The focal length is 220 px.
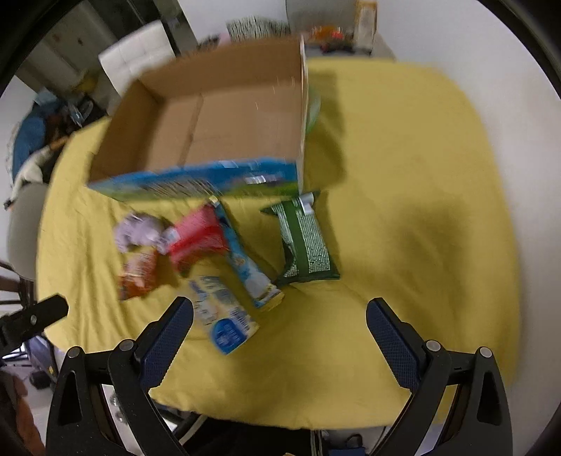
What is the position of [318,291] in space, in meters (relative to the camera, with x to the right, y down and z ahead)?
(0.052, 0.069, 0.270)

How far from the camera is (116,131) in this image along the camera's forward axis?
28.9cm

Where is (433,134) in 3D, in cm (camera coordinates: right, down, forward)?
(26.2, -17.5, 26.4)

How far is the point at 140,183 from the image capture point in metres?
0.251

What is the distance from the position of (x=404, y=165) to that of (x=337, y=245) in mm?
161

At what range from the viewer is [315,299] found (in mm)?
269

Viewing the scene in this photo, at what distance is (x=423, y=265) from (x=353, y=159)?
0.181m

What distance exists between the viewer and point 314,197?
0.953 ft

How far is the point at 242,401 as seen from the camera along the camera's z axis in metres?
0.255

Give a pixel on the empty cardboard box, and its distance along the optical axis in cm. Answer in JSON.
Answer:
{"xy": [224, 119], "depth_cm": 34.1}

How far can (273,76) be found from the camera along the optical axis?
327 mm

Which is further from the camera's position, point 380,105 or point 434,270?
point 380,105

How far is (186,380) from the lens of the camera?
269 millimetres

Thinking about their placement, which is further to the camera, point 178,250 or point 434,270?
point 178,250

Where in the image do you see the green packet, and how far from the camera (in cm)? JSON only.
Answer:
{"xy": [305, 242], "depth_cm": 27.3}

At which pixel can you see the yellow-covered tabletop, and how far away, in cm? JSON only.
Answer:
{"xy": [403, 218], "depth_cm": 25.9}

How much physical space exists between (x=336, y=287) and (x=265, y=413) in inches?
8.78

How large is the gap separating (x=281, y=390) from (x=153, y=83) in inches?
23.98

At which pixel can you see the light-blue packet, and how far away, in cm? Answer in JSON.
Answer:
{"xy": [245, 260], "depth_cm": 28.0}

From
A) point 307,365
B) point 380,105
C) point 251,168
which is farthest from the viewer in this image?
point 380,105

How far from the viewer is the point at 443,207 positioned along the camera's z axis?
0.245 meters
